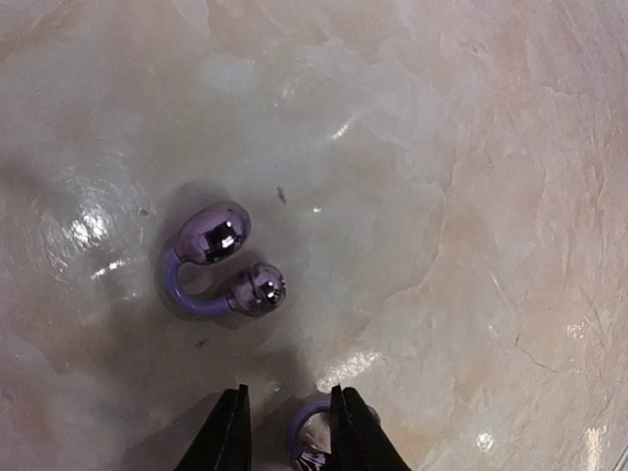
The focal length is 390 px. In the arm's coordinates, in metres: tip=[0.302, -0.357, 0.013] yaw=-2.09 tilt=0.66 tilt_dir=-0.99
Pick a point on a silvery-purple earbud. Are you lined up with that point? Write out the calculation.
Silvery-purple earbud: at (216, 232)
Spot straight below the gripper: (281, 396)
Error right in the image: about -0.019 m
Error up in the image: about 0.044 m
Image right, in the arm's axes = (cos(yaw), sin(yaw)) = (cos(-2.09), sin(-2.09)) = (-0.496, -0.868)
Image up, in the arm's axes = (-sin(yaw), cos(yaw)) = (0.868, -0.496)
Move = error right * image right + error up * image up = -0.019 * (-0.496, -0.868) + 0.044 * (0.868, -0.496) = (0.048, -0.005) m
Target = tip + move = (0.302, -0.357) + (0.048, -0.005) = (0.350, -0.362) m
Length of the move = sqrt(0.048^2 + (-0.005)^2) = 0.048 m
Lined up (within 0.02 m)? 0.048 >= 0.02, so no
